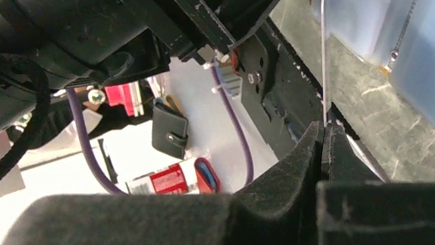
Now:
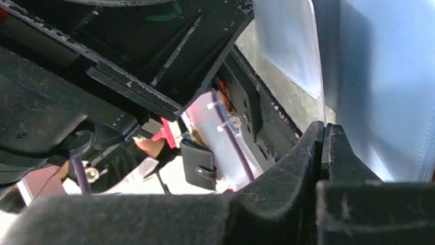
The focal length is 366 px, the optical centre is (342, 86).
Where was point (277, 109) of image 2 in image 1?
[299, 68]
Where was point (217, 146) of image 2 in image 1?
[197, 112]
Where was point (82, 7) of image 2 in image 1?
out of view
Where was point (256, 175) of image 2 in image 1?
[248, 139]
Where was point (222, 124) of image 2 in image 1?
[217, 86]
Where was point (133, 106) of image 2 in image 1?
[193, 30]
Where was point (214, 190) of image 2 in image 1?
[182, 159]
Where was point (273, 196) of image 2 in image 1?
on the gripper
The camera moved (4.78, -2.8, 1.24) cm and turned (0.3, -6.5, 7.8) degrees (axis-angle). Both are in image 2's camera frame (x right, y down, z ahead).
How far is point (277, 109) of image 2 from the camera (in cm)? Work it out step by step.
Match in image 1: (299, 68)
Lens distortion: small
Without the rotation = (299, 68) rotated by (-0.3, 6.5, -7.8) degrees = (339, 73)
Parallax in x = 339 - 277 = 62 px
Pixels from centre = 339 - 342 = -3 px
Depth = (focal length · move right - pixels from centre · move ahead) / parallax = (366 · 4.78 - (-3) · 1.24) / 62 = (1749.48 - (-3.72)) / 62 = 1753.2 / 62 = 28.3 cm
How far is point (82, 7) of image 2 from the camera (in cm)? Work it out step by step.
Match in image 1: out of view, so can't triangulate
Estimated depth ≈ 15.4 cm
